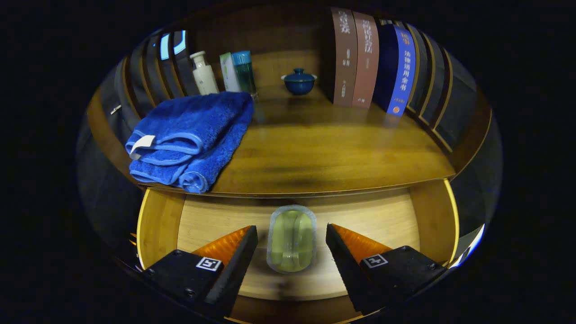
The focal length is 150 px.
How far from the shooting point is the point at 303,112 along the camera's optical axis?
0.758ft

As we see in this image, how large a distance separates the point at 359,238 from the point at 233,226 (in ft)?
0.695

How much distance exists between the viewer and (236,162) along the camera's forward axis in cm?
16.6

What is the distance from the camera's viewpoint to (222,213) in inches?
9.58

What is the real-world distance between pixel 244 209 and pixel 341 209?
174mm

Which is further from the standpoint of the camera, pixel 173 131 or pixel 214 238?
pixel 214 238

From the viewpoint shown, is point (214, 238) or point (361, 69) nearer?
point (361, 69)

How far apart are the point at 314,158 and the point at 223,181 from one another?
4.13 inches

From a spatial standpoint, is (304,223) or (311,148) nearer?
(311,148)

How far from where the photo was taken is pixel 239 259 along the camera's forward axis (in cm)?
7.8

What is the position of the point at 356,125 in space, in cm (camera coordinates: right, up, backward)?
(10.0, 7.5, -20.2)

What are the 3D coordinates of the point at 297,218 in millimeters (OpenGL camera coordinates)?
(10, -88, -211)

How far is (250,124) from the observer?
21.8 centimetres

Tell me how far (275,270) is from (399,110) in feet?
1.263

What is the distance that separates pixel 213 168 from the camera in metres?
0.138

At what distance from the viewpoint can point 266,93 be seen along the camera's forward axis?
30.0 cm

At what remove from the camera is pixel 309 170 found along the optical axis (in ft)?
0.499
